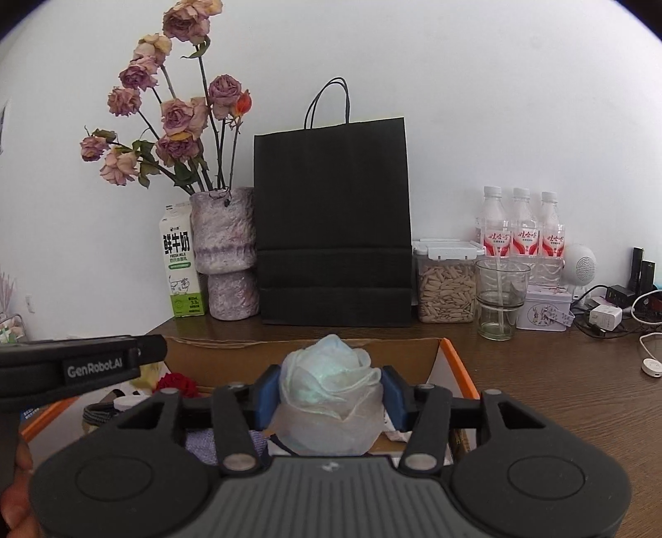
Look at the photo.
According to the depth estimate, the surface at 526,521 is 3.3 centimetres from the camera.
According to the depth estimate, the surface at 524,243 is 46.6 centimetres from the camera.
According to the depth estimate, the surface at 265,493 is 4.6 centimetres from the camera.
